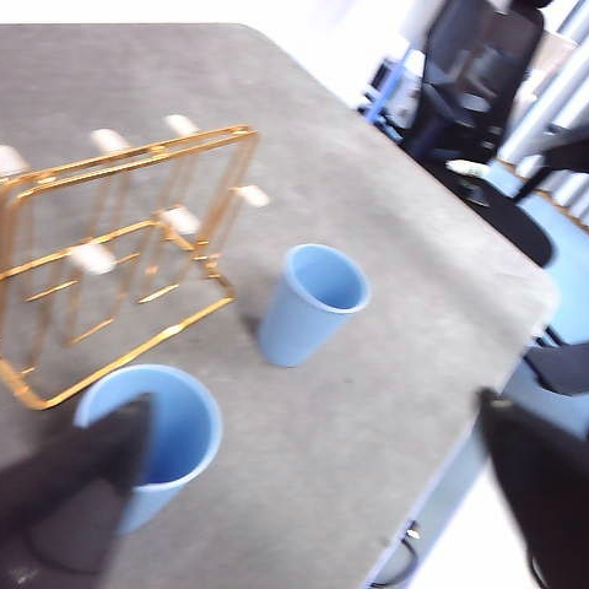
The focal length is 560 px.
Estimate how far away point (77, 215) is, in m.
0.57
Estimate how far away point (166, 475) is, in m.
0.38
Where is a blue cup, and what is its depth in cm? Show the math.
Location: (322, 288)
Endpoints: (258, 340), (349, 257)
Size in pixels = √((349 - 258)² + (340 - 257)²) = 123 px
True size ≈ 12.2 cm
Distance from the camera = focal length · true size / size in pixels = 560 · 12.2 / 123 = 55.5 cm
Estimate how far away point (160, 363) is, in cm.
49.7
